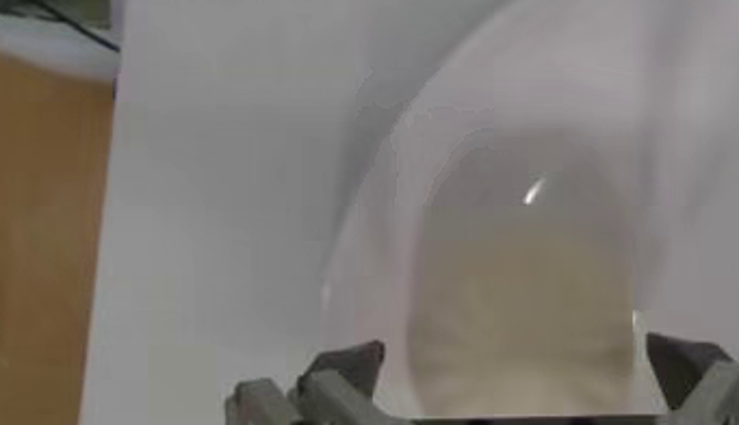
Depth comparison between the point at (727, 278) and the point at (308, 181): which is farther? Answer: point at (308, 181)
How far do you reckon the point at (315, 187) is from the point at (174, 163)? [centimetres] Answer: 5.6
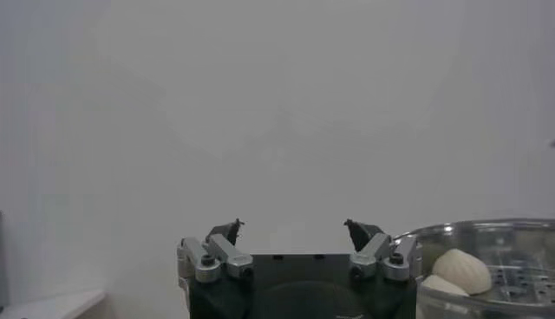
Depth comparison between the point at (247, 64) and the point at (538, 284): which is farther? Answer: point at (247, 64)
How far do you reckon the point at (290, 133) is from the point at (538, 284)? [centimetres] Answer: 48.4
